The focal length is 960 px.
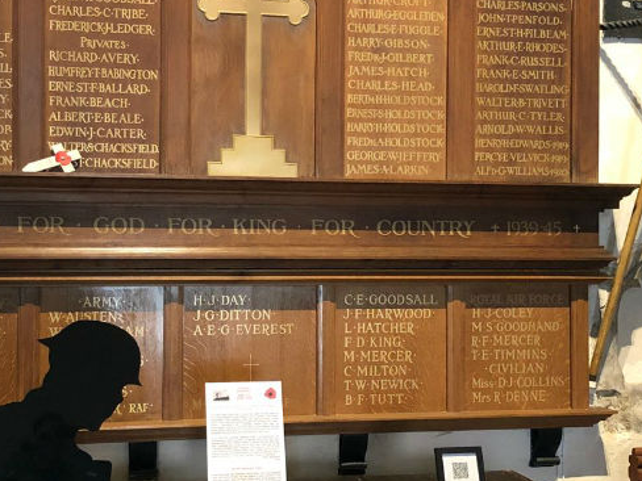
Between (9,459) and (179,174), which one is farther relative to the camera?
(179,174)

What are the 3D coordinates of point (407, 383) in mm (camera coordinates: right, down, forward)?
(276, 457, 3131)

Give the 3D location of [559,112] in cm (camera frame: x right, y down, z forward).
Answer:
(80, -43, 324)

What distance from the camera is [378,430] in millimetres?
3083

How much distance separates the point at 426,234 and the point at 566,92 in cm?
68

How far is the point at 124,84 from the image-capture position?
2.93 m

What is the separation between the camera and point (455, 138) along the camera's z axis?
314cm

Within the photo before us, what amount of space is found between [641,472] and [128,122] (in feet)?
6.88

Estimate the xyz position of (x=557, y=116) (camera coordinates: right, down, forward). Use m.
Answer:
(0.79, -0.42, 3.24)

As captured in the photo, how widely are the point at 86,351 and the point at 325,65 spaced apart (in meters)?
1.28

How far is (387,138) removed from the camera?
310 cm

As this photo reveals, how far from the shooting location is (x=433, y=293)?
315 centimetres

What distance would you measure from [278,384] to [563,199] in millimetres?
1123

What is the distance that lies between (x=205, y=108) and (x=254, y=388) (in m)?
0.88

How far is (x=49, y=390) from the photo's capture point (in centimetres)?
202

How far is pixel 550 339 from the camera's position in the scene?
3254 millimetres

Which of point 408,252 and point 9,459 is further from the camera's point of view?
point 408,252

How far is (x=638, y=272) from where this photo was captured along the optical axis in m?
3.44

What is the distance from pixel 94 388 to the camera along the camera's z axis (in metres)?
2.18

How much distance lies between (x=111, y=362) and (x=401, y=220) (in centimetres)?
121

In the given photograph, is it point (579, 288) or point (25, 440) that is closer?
point (25, 440)
